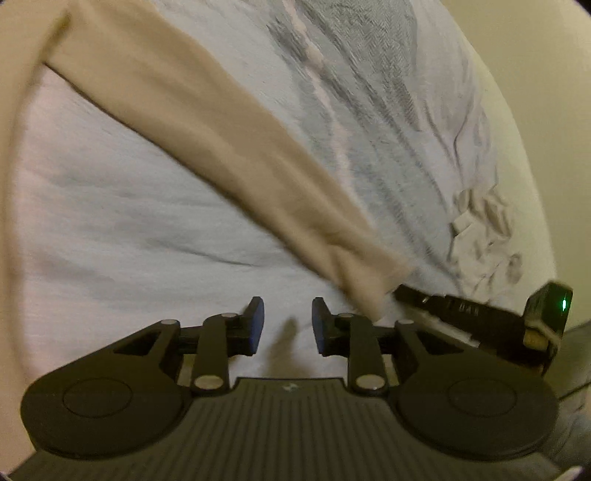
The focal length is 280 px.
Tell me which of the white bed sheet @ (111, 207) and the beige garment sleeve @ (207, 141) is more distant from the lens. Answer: the beige garment sleeve
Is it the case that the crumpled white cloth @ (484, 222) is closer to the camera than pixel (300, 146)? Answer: no
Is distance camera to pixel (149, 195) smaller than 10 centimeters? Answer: no
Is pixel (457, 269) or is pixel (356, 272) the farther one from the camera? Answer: pixel (457, 269)
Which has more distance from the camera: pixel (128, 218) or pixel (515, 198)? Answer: pixel (515, 198)
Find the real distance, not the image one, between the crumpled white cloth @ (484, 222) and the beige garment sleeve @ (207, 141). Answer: 55.6 centimeters
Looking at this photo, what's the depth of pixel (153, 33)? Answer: 16.6 centimeters
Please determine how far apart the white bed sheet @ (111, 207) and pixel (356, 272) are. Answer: 19.8 centimeters
